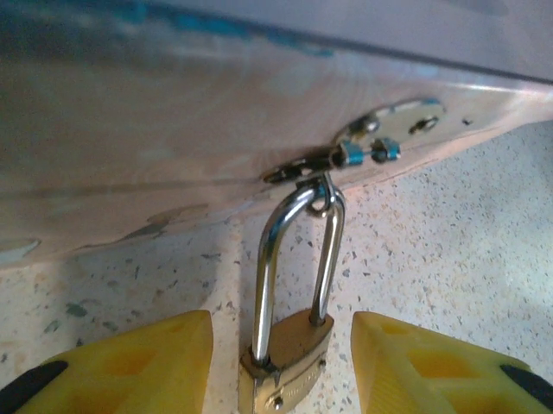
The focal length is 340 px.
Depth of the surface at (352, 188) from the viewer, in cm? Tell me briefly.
15.8 centimetres.
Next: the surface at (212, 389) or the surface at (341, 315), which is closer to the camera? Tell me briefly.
Should be the surface at (212, 389).
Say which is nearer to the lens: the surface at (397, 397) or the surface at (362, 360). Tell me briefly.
Closer: the surface at (397, 397)
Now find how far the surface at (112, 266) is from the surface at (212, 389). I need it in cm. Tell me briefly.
About 4.6 centimetres apart.
